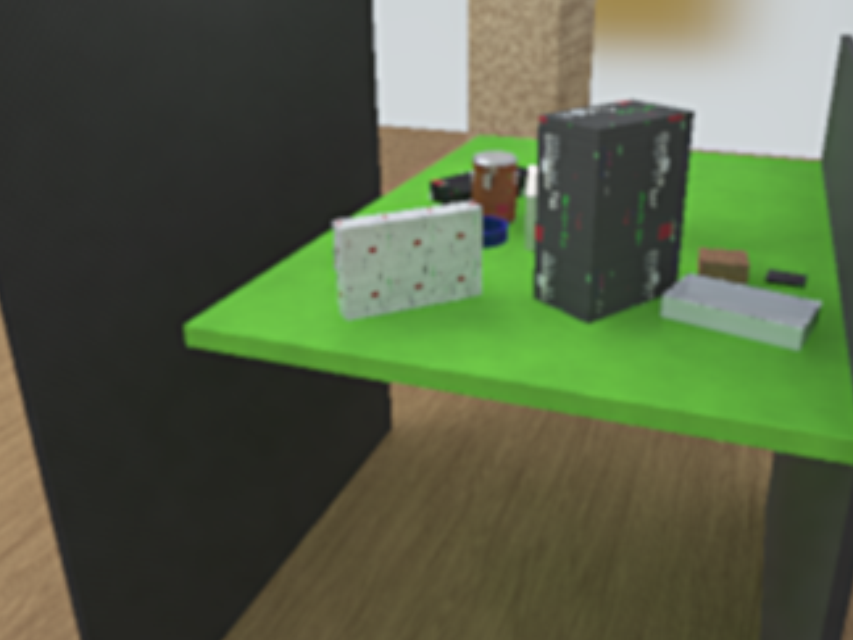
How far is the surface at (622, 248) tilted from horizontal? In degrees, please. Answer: 90°
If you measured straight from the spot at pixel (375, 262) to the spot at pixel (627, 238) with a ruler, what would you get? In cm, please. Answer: 31.1cm
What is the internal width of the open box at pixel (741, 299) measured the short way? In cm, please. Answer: 8.5cm
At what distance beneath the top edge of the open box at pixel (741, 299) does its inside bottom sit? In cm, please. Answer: 2.6cm
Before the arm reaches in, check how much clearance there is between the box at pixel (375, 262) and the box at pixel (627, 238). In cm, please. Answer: 6.8cm
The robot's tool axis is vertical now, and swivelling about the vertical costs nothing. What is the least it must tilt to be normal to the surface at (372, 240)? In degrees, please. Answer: 90°
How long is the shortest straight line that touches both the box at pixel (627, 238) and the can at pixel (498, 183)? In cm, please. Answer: 24.4cm
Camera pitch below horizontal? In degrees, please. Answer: 25°
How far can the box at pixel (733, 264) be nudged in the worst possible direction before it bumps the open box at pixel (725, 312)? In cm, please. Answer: 4.8cm
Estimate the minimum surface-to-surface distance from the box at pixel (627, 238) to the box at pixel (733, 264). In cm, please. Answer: 5.1cm
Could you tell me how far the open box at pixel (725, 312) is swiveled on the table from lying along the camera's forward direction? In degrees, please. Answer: 52°
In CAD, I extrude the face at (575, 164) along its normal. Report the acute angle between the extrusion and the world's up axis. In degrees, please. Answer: 90°
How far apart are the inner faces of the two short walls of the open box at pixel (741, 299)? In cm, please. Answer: 16.6cm
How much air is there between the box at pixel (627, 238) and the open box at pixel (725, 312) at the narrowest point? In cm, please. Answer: 1.2cm
